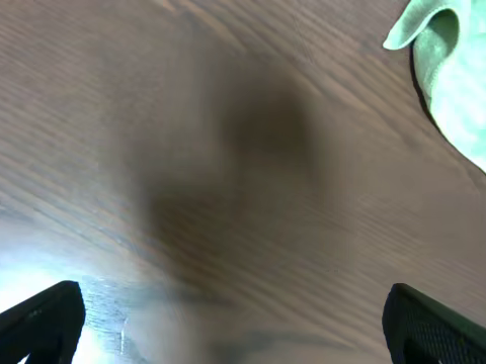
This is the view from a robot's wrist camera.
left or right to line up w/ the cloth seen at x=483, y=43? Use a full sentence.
To center on the cloth seen at x=483, y=43, the arm must translate right.
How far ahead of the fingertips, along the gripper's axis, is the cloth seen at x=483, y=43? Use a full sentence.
Measured along the approach axis, the fingertips are short of the cloth seen at x=483, y=43 by 29.6 centimetres.
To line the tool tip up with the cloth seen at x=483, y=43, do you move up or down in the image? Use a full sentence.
Judging by the wrist camera, the tool tip reaches alignment with the cloth seen at x=483, y=43 by moving up.
